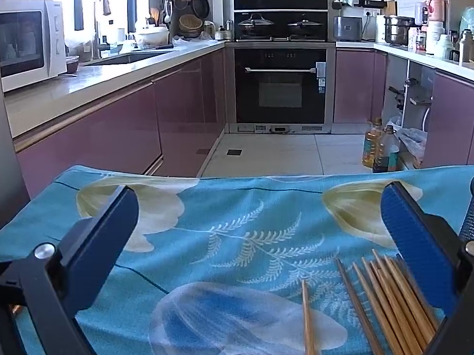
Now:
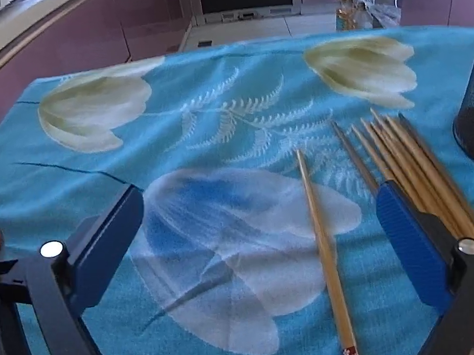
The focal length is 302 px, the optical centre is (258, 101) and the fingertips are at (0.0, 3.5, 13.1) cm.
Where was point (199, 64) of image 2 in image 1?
[230, 192]
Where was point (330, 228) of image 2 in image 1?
[319, 344]
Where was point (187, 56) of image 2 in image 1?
[219, 181]
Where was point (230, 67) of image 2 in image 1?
[256, 199]
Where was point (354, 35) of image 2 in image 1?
[372, 177]
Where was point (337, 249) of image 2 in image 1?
out of view
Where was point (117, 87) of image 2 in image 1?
[153, 197]
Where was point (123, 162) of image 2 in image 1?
[152, 265]
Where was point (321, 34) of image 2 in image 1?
[341, 174]
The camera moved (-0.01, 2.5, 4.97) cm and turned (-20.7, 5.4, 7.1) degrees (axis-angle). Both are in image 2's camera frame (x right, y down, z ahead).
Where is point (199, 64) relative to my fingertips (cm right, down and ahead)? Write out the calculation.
In image 1: (230, 192)
Lens distortion: too large to triangulate
Depth by eye ≈ 32.1 cm
Right of the camera = (x - centre x) * depth / focal length = (199 - 258) * 32.1 / 302 = -6.3 cm
Down from the camera = (y - centre y) * depth / focal length = (64 - 101) * 32.1 / 302 = -3.9 cm
Offset = (right, down, depth) - fingertips = (-6.3, -3.9, 32.1) - (0.0, 3.5, 13.1) = (-6.3, -7.4, 19.0) cm
Between the fingers? no
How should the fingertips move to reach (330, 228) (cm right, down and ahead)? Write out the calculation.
In image 1: (319, 344)
Lens distortion: too large to triangulate
Depth by eye ≈ 16.9 cm
Right of the camera ≈ 4.4 cm
Down from the camera ≈ 7.8 cm
Offset = (right, down, depth) - fingertips = (4.4, 7.8, 16.9) - (0.0, 3.5, 13.1) = (4.4, 4.3, 3.8) cm
Between the fingers? no
